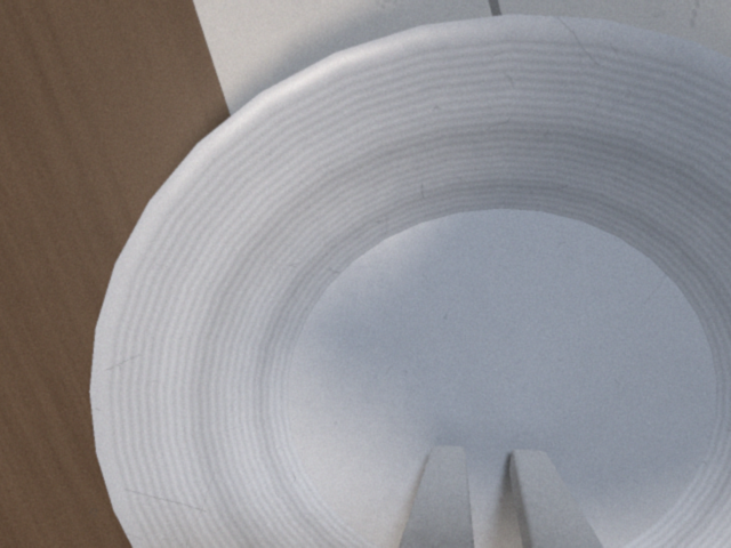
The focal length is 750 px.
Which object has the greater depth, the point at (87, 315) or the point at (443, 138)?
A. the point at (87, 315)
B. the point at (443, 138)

A

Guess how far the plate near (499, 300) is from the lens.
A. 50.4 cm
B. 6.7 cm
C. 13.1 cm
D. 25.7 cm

C

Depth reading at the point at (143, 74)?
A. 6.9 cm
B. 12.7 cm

B

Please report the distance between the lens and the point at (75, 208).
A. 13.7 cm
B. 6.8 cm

A

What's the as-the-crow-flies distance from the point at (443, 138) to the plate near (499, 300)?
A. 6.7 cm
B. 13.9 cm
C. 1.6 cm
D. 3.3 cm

D

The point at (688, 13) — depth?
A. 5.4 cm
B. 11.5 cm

B

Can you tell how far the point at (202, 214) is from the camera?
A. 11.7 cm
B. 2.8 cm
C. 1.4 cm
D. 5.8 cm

A

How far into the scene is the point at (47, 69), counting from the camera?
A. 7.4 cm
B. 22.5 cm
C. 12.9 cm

C

